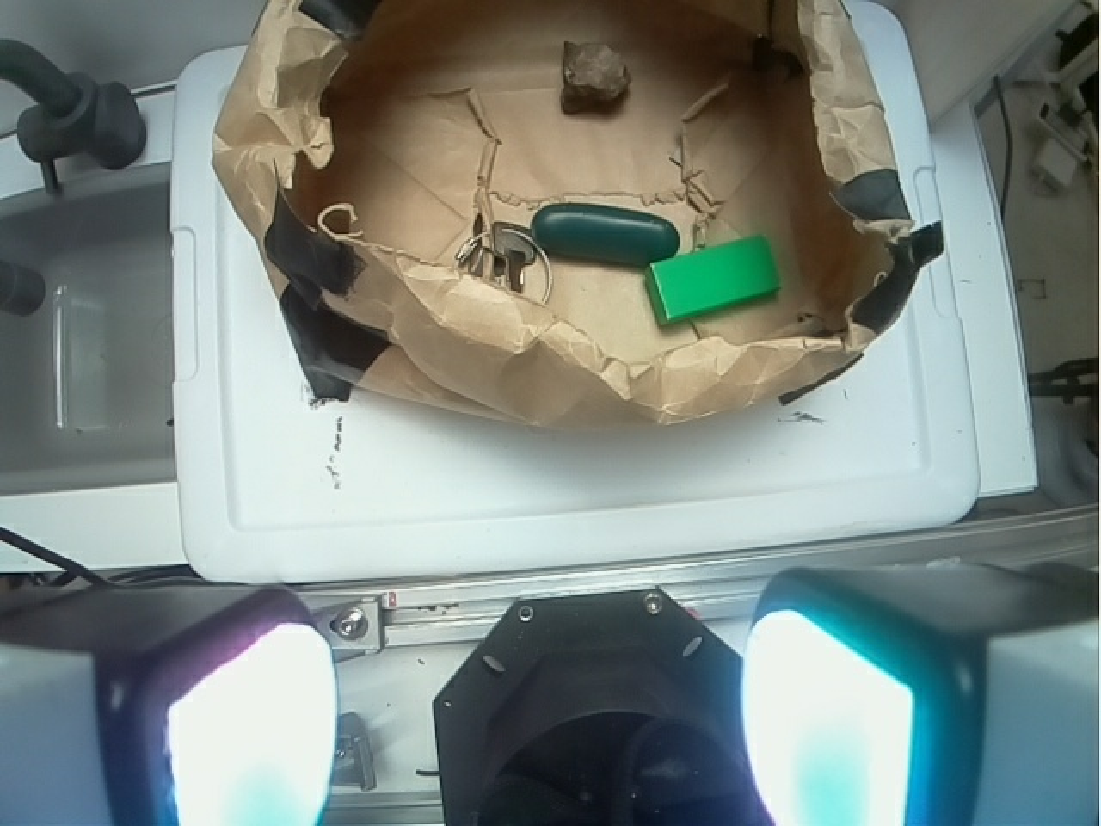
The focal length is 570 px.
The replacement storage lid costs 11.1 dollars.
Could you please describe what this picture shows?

A robot's gripper camera looks down at an open container holding a few small items, set on a white plastic lid beside a sink.

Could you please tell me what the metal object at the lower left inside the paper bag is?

It is a set of keys on a ring.

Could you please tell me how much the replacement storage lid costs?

The replacement storage lid costs 11.1 dollars.

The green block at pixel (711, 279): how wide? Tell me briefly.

Maybe 0.032 m.

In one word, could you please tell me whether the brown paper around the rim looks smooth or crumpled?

Crumpled.

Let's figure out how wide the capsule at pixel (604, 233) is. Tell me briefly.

0.027 m, roughly.

